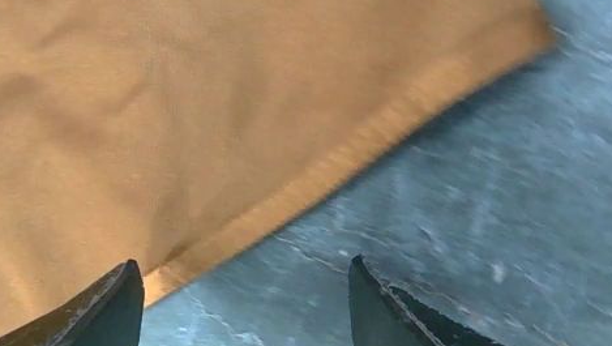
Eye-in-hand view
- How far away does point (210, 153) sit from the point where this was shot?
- 15.9cm.
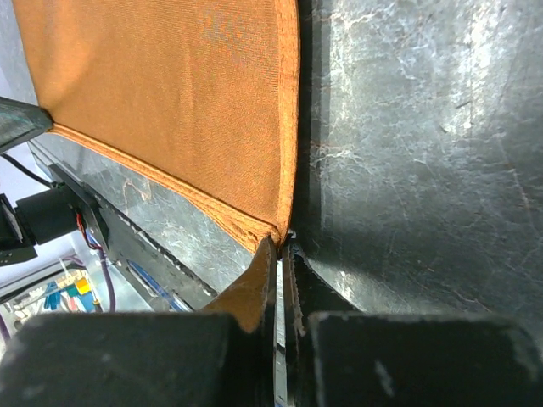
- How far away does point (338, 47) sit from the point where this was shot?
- 9.7cm.
